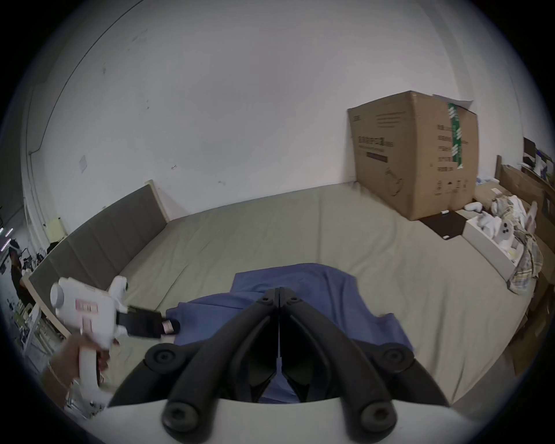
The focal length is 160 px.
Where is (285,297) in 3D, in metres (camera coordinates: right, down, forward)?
(0.005, 0.046, 0.093)

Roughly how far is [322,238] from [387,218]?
0.988 ft

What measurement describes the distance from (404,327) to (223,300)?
0.421m

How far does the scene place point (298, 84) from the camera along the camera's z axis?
77.4 centimetres

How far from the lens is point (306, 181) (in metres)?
1.075

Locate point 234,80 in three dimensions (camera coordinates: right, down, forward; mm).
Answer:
(-266, -886, 753)

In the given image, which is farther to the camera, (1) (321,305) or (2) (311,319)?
(1) (321,305)

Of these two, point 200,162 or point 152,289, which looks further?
point 200,162

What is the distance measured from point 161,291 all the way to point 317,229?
25.03 inches

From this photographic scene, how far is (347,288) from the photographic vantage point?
34.5 centimetres

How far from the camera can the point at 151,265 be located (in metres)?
0.626

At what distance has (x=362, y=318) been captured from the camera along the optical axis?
268 millimetres

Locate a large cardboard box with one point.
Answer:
(411,155)

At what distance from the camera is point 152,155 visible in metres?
0.952

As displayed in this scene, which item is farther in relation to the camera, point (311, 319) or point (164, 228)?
point (164, 228)

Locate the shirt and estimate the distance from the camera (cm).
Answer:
[300,288], 37.8 cm

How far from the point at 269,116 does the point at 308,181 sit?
493 mm

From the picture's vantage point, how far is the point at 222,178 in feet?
3.492

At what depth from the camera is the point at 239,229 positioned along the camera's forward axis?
0.749 metres
